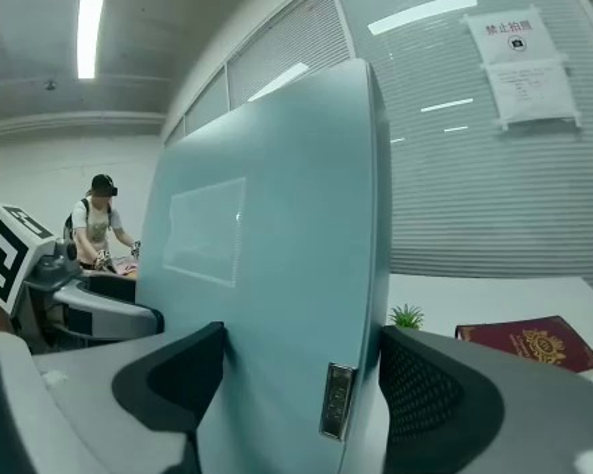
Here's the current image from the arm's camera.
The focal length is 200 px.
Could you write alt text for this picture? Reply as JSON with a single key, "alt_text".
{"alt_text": "A gripper's dark jaws around a pale blue-green object with a metal fitting, with a maroon booklet and a small green plant on a white surface, and a person in a headset in the background."}
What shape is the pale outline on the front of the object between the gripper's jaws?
Roughly rectangular
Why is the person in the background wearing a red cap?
The cap on the person in the background is black, not red.
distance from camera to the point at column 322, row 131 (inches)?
2.8 in
